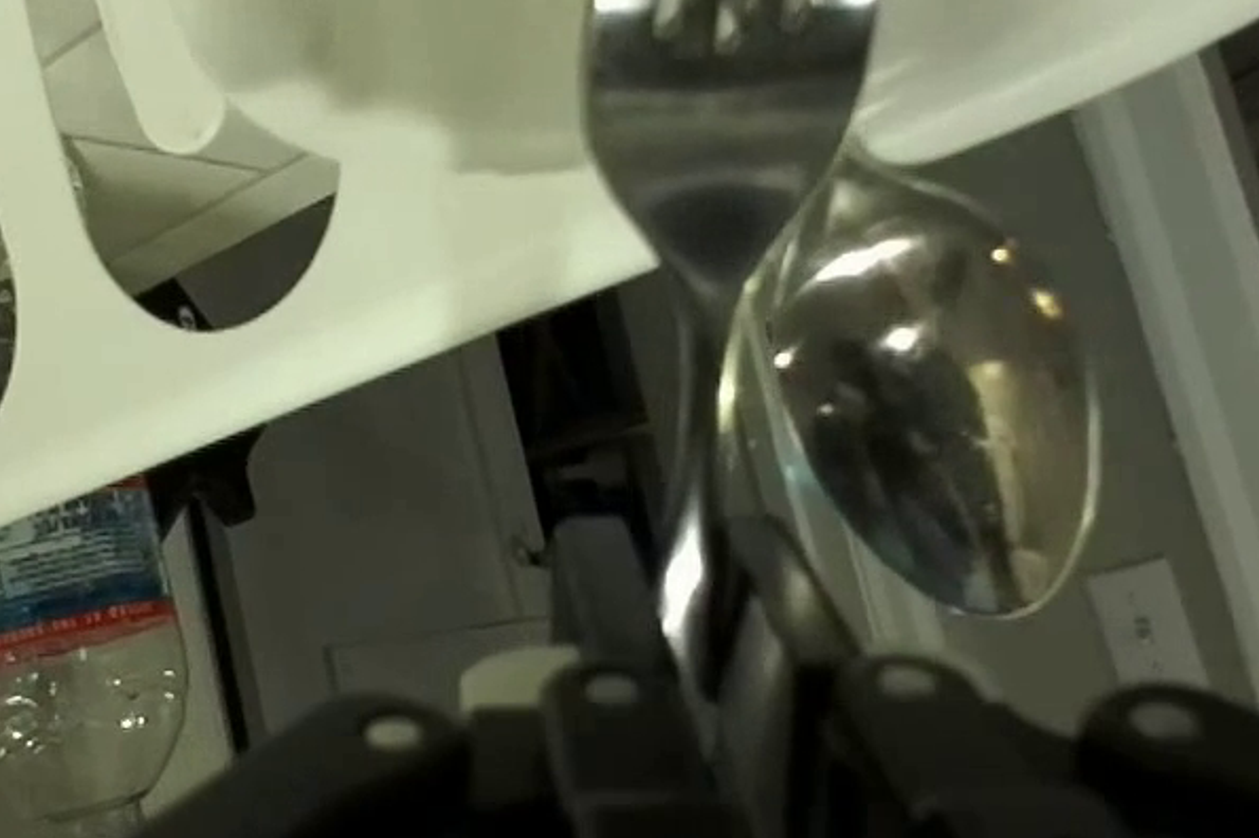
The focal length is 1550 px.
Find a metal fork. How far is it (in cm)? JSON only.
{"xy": [718, 68], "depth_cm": 14.0}
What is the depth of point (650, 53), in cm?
13.9
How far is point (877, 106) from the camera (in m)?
0.19
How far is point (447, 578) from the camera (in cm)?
246.3
